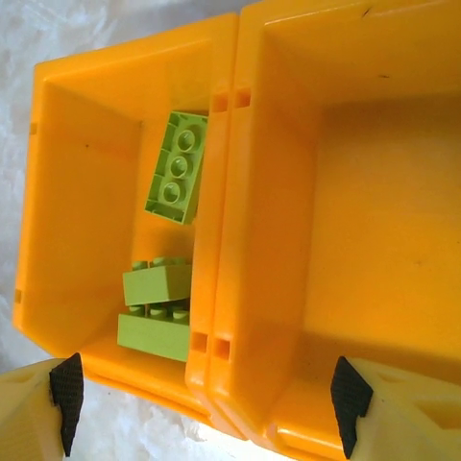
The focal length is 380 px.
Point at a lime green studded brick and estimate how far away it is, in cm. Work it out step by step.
Position in the image: (175, 187)
Opposite edges: (168, 218), (195, 115)
Size in the image = √((195 − 168)² + (218 − 115)²) = 106 px
True size ≈ 6.2 cm
Depth = focal length × true size ÷ size in the image = 380 × 6.2 ÷ 106 = 22.2 cm
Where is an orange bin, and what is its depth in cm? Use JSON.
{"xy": [104, 103], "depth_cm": 21.9}
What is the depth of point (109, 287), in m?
0.242
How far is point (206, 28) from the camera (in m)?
0.146
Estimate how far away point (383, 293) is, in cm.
17.6
